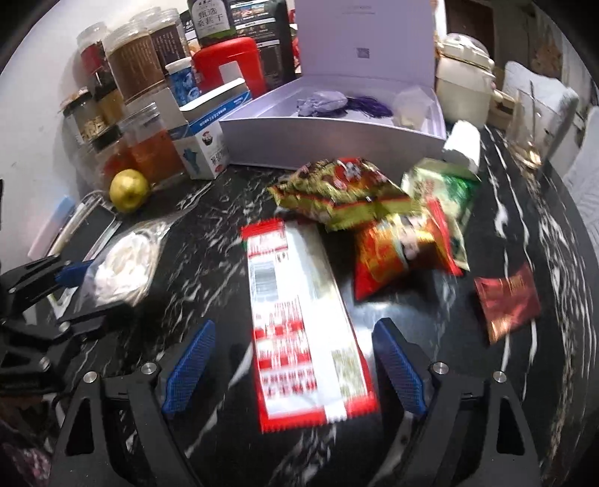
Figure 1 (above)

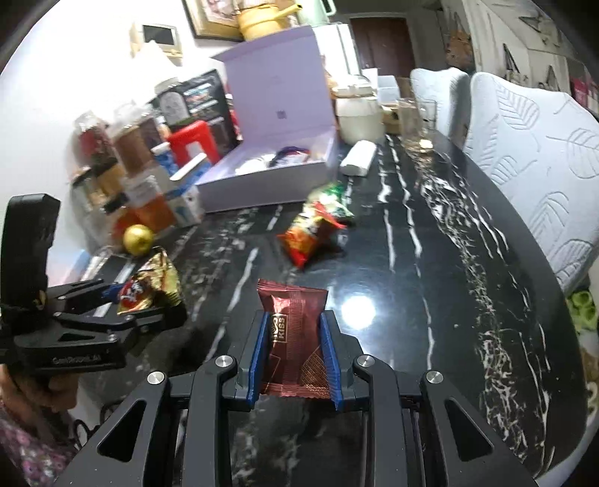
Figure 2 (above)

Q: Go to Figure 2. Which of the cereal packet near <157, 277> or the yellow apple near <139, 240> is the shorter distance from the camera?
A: the cereal packet
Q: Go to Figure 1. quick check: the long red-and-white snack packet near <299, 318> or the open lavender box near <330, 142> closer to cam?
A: the long red-and-white snack packet
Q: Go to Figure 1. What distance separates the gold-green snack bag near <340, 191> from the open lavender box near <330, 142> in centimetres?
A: ~9.0 centimetres
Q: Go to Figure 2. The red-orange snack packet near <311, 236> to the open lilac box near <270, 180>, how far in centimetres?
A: ~14.0 centimetres
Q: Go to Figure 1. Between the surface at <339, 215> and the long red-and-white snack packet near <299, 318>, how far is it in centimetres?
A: ~5.9 centimetres
